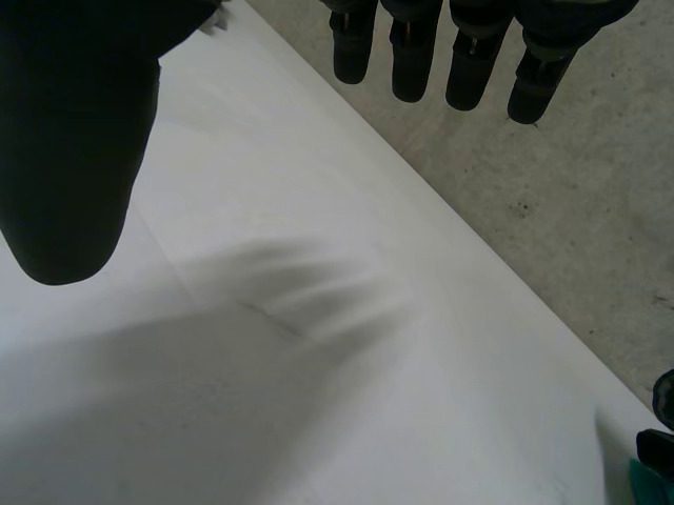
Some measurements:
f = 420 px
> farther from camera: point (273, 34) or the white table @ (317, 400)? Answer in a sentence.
When point (273, 34) and the white table @ (317, 400) are compared by camera distance, the farther is point (273, 34).
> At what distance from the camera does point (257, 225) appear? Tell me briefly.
The distance between the lens and point (257, 225) is 10.1 inches.
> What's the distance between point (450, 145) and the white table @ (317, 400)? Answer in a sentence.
The real-world distance between point (450, 145) and the white table @ (317, 400) is approximately 22.1 inches.
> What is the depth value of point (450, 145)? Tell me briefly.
The distance from the camera to point (450, 145) is 26.0 inches.
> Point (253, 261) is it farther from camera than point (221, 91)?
No.
